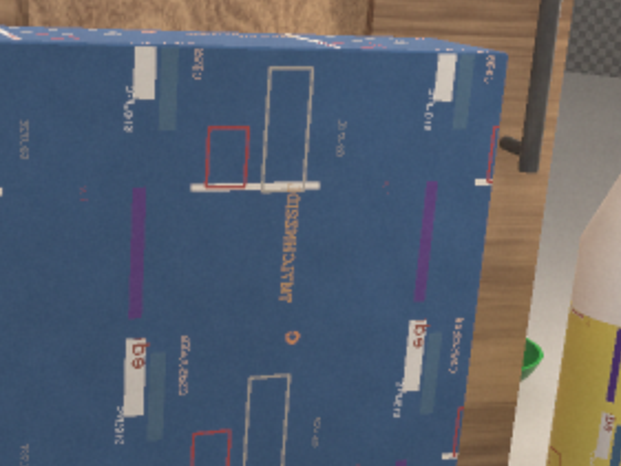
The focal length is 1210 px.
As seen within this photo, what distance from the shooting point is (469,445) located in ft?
2.383

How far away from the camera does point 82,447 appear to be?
0.409 metres

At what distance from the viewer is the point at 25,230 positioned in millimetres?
383

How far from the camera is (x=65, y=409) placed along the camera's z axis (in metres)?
0.403

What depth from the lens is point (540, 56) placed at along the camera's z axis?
0.640 m

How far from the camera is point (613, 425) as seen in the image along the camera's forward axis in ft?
2.102

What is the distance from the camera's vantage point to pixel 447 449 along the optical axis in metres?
0.475

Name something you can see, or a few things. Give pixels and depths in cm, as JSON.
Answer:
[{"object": "box", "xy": [204, 400], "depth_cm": 42.5}]

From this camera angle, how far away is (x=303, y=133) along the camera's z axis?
1.364 feet
